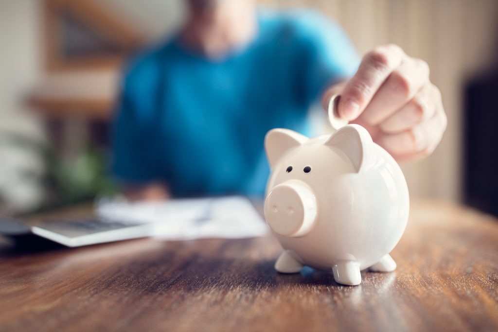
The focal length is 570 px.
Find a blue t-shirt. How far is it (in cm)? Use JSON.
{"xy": [224, 104], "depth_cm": 104.8}
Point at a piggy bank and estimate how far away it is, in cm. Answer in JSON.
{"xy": [334, 202], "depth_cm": 42.0}
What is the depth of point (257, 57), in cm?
105.6
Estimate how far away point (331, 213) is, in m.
0.420
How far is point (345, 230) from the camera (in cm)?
42.0
